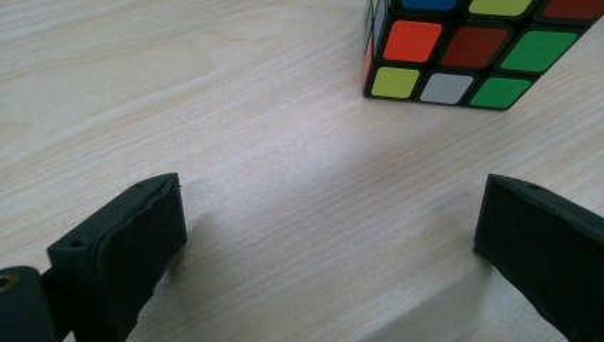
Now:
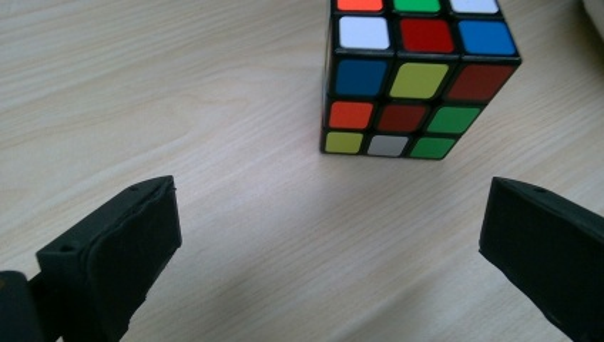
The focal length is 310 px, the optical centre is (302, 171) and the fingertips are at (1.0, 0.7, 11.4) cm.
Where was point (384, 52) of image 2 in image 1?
out of view
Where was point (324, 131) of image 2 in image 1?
[373, 67]
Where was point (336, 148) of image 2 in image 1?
[384, 91]
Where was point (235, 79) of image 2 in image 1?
[266, 16]
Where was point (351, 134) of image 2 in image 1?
[405, 71]
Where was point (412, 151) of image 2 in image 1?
[473, 98]
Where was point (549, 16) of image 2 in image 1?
out of view
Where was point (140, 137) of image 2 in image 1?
[158, 73]
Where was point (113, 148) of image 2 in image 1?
[127, 84]
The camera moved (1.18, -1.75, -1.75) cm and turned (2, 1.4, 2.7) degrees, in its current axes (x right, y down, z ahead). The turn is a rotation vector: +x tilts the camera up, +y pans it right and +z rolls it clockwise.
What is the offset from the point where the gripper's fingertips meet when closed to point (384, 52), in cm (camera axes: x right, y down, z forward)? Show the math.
Match in image 1: out of view, so can't triangulate
Estimated depth: about 9.1 cm
Right of the camera = (x - centre x) * depth / focal length = (384 - 302) * 9.1 / 310 = 2.4 cm
Down from the camera = (y - centre y) * depth / focal length = (52 - 171) * 9.1 / 310 = -3.5 cm
Offset = (right, down, depth) - fingertips = (2.4, -3.5, 9.1) - (1.0, 0.7, 11.4) = (1.4, -4.2, -2.3) cm
Between the fingers? no
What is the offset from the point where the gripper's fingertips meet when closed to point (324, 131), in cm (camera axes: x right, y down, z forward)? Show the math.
Match in image 1: (373, 67)
Lens distortion: small
Without the rotation = (373, 67) rotated by (-2, -1.4, -2.7) degrees = (360, 76)
Shift in y = 76 - 131 = -55 px
Pixels from centre = 76 - 171 = -95 px
Depth = (focal length * move down - pixels from centre * move ahead) / shift = (310 * (-1.75) - (-95) * (-1.75)) / (-55) = (-542.5 - 166.25) / (-55) = -708.75 / (-55) = 12.9 cm
Right of the camera = (x - centre x) * depth / focal length = (324 - 302) * 12.9 / 310 = 0.9 cm
Down from the camera = (y - centre y) * depth / focal length = (131 - 171) * 12.9 / 310 = -1.7 cm
Offset = (right, down, depth) - fingertips = (0.9, -1.7, 12.9) - (1.0, 0.7, 11.4) = (-0.1, -2.4, 1.5) cm
Between the fingers? no
